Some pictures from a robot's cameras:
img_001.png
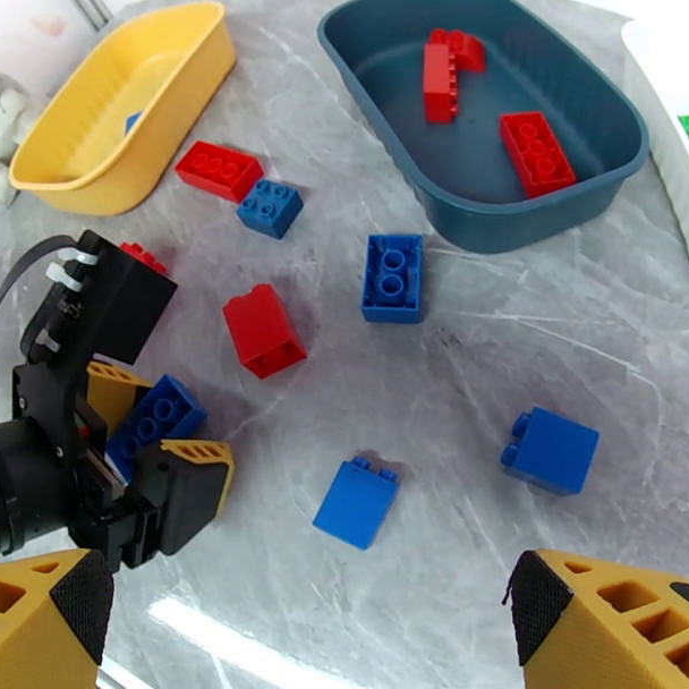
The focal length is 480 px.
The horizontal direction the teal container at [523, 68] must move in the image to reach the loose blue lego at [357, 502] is left.
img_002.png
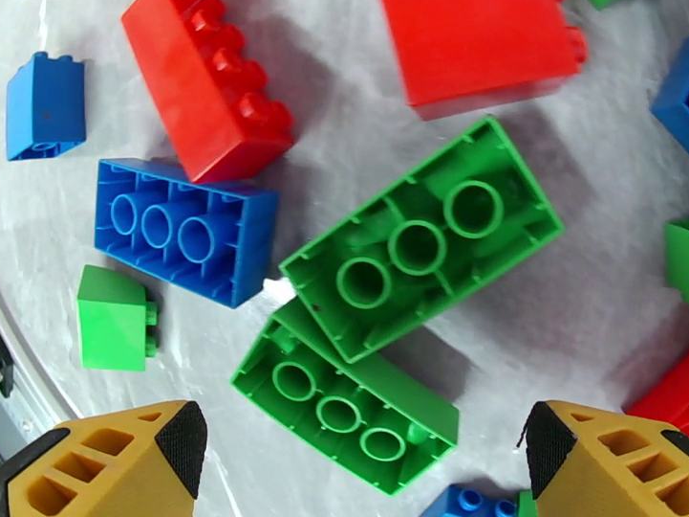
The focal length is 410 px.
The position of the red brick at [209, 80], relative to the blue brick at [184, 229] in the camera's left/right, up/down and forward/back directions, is 1.3 cm right, 3.7 cm up and 1.9 cm back.
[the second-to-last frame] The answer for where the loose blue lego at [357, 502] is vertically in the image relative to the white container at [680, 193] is down.
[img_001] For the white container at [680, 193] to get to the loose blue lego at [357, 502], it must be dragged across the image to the left.
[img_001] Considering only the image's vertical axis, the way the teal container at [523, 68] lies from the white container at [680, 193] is up.
